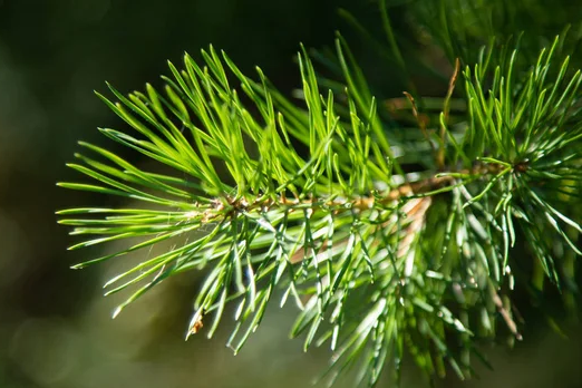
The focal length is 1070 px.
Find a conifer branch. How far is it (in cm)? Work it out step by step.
Position in the image: (345, 202)
Endpoints: (64, 211), (576, 206)
Apparent size = sqrt((576 - 64)^2 + (211 - 206)^2) = 512 px
Actual size: about 17.0 cm
Distance from the camera = focal length * actual size / apparent size = 1070 * 17.0 / 512 = 35.5 cm
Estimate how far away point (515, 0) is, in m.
0.412
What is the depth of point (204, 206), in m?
0.334
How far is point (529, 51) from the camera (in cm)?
41.2
